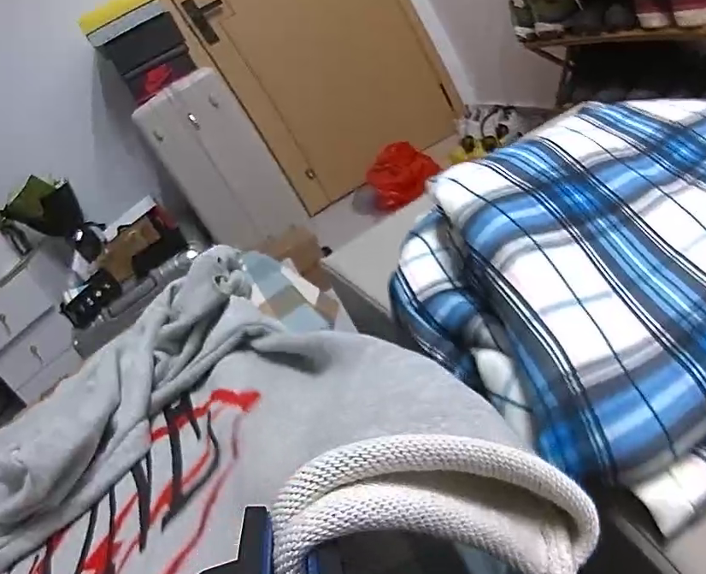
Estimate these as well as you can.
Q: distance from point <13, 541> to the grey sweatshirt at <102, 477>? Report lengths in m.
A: 0.11
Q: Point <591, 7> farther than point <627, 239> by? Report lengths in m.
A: 0.79
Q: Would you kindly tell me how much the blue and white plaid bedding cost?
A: I'm sorry, but I can't tell its price from the photo.
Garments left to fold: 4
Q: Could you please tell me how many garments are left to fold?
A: There are 4 garments left to fold.
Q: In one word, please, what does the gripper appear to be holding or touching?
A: Fabric
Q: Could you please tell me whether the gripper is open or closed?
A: Mostly closed
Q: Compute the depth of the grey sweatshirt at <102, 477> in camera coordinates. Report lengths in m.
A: 0.39
